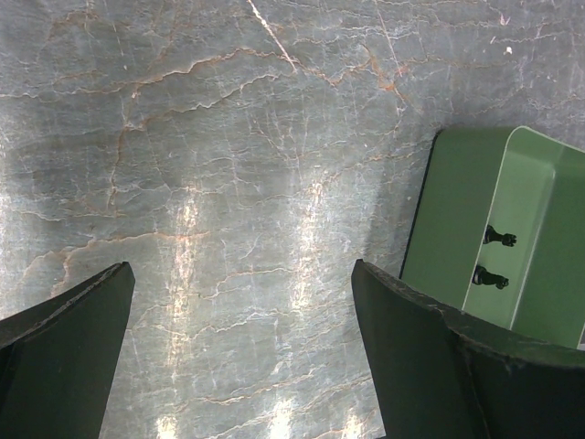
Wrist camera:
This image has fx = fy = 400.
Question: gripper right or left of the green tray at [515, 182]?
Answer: Left

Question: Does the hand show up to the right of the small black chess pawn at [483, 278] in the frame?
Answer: No

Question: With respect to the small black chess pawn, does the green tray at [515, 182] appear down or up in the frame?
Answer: Up

